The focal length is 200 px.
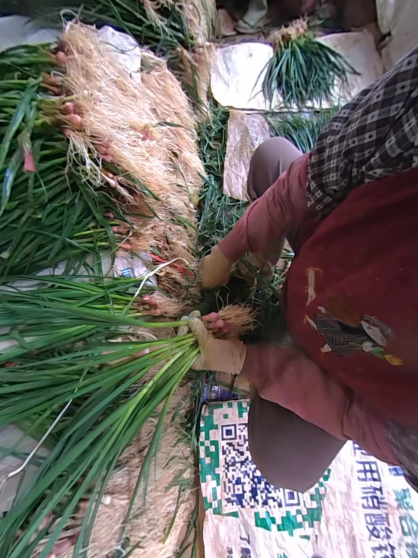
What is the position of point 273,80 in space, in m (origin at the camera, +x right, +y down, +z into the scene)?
(0.337, -1.040, 1.072)

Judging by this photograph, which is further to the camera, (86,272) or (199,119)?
(199,119)

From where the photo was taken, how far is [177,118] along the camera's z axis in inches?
24.17

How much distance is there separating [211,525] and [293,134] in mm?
1416

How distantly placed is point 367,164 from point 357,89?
1.365 metres

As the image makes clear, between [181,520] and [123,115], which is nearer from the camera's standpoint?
[123,115]

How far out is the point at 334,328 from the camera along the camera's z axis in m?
0.228

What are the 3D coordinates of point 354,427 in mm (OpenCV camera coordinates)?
(199, 202, 279)

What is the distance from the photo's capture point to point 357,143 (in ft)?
0.637

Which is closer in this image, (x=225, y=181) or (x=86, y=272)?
(x=86, y=272)

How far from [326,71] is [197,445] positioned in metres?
1.765

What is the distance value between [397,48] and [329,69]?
0.297 metres

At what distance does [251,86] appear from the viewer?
1.092 metres

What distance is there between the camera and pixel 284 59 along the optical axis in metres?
1.088

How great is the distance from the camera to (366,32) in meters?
1.110

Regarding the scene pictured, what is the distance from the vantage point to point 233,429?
0.652 m

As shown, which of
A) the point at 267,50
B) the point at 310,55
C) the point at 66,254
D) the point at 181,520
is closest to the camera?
the point at 66,254

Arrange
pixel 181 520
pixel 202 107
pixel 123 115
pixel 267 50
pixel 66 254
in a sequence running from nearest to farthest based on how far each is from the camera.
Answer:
pixel 123 115
pixel 66 254
pixel 181 520
pixel 202 107
pixel 267 50

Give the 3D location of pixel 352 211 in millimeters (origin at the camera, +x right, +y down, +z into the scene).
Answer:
(143, -67, 204)

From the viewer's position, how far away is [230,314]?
0.346 meters

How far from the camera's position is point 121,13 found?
567 millimetres

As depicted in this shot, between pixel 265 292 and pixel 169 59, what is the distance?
0.796 meters

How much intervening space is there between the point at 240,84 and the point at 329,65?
466mm
